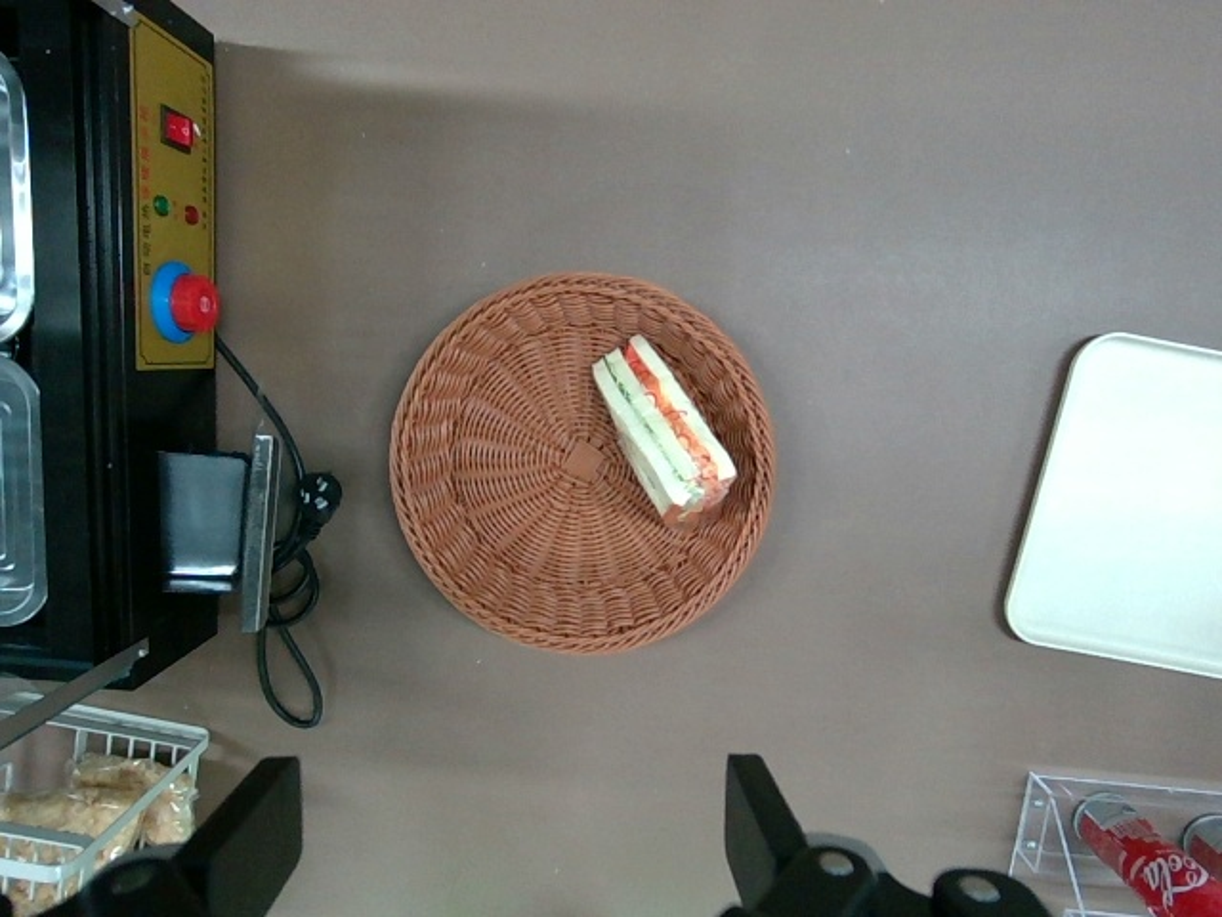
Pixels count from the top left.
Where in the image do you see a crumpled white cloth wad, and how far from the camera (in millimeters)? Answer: Not in view.
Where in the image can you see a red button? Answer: (195, 302)
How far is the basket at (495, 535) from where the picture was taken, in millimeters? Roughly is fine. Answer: 605
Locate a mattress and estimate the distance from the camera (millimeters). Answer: No mattress in view.
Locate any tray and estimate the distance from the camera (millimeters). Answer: (1127, 509), 609 mm
